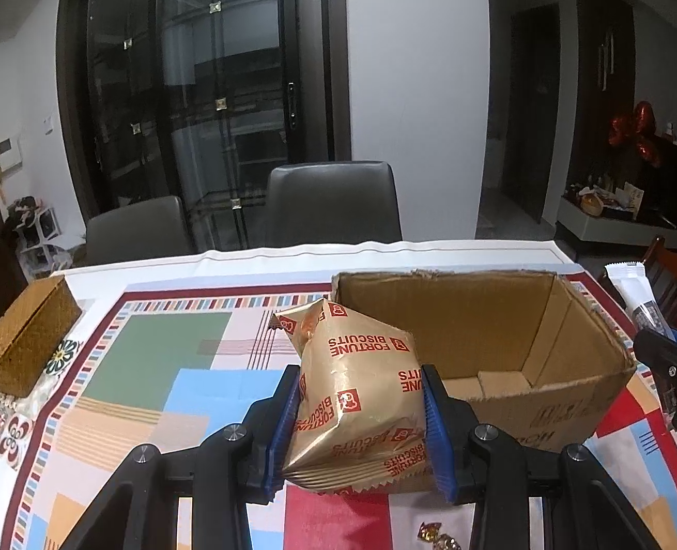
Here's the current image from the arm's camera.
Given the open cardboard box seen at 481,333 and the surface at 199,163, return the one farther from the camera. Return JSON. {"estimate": "surface at 199,163"}
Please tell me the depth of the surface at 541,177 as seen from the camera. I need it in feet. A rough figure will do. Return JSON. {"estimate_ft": 8}
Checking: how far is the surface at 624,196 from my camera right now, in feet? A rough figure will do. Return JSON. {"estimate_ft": 5}
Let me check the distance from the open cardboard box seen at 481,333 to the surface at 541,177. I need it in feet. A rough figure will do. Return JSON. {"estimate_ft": 9}
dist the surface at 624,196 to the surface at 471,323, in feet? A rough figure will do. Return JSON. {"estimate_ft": 8}
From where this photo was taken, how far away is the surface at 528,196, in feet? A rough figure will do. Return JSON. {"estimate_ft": 8}
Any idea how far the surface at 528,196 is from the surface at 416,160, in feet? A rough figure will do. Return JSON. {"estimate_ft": 7}
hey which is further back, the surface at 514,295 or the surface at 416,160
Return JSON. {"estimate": "surface at 416,160"}
